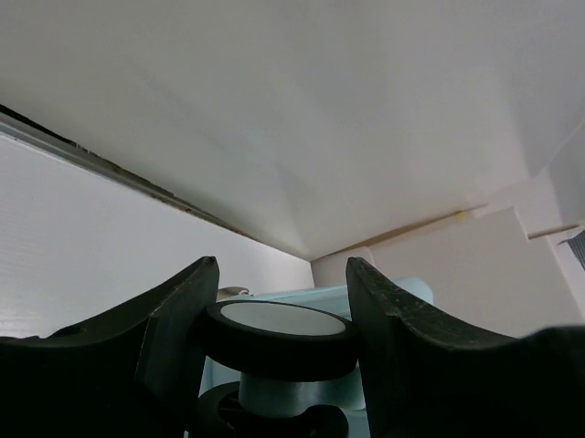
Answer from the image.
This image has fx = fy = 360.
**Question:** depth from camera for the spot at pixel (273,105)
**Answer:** 13.3 inches

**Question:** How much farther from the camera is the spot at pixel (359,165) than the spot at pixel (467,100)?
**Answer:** 3.9 inches

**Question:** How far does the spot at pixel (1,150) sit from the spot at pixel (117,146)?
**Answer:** 3.9 inches

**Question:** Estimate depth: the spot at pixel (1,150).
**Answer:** 10.0 inches

